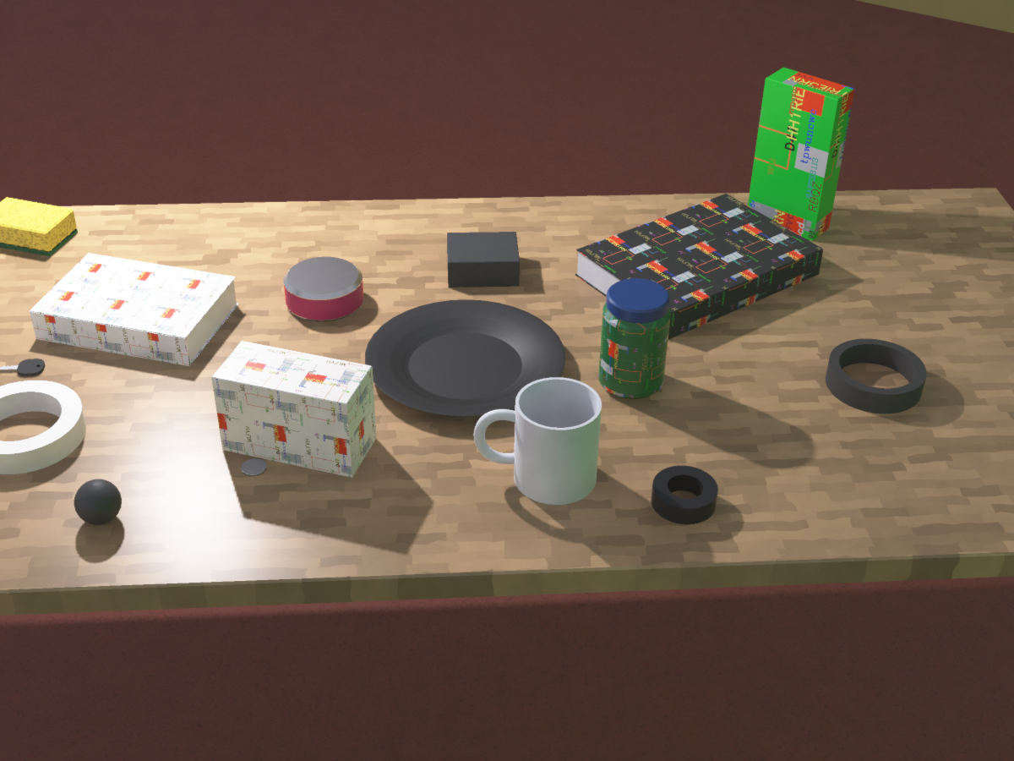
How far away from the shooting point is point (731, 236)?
1.487 m

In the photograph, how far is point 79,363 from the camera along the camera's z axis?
1329mm

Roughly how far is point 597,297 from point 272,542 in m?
0.499

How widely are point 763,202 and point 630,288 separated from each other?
38.3 centimetres

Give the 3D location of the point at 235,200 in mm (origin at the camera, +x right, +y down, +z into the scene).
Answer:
(-614, -406, 2933)

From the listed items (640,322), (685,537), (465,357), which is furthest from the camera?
(465,357)

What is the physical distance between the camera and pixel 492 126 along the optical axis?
3.260 metres

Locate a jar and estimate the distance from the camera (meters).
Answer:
[634,338], 1.242 meters

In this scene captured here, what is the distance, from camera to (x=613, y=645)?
188.4 centimetres

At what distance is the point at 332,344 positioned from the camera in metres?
1.362

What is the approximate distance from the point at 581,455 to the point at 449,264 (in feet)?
1.237

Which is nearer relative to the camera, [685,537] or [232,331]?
[685,537]

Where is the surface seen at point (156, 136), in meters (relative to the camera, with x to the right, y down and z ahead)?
(-0.860, -0.599, 3.188)

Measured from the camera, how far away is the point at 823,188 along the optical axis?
150.6 cm

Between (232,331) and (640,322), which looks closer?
(640,322)

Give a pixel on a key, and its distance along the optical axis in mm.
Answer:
(26, 367), 1315 mm

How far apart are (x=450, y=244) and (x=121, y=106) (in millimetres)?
2144

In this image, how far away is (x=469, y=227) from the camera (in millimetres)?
1563

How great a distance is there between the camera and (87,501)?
3.644 feet
